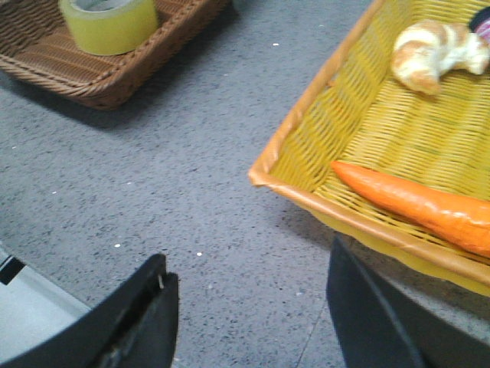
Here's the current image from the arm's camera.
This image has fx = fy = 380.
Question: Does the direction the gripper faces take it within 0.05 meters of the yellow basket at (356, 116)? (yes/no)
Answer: No

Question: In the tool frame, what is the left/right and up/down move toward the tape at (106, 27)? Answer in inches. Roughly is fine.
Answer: Aligning the claw with the tape at (106, 27) in the gripper frame takes 6 inches to the left and 3 inches up.

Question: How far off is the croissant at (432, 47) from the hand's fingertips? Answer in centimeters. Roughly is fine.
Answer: 36 centimeters away.

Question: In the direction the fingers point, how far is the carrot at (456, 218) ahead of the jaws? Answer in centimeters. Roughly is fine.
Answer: The carrot at (456, 218): 15 centimeters.

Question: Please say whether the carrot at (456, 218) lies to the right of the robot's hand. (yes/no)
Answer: Yes

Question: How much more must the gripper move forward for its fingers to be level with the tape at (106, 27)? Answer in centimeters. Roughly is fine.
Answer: Approx. 38 centimeters.

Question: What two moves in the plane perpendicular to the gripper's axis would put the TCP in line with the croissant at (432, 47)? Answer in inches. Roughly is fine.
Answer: It's 7 inches to the right and 2 inches up in the gripper's frame.

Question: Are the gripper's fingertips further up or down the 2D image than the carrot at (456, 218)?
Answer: The gripper's fingertips are further down in the 2D image.

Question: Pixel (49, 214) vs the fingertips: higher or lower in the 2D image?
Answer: Pixel (49, 214) is higher in the 2D image.

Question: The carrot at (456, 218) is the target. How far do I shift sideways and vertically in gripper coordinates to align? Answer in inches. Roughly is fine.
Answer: The in-plane displacement from the gripper axis to the carrot at (456, 218) amounts to 6 inches to the right and 2 inches down.

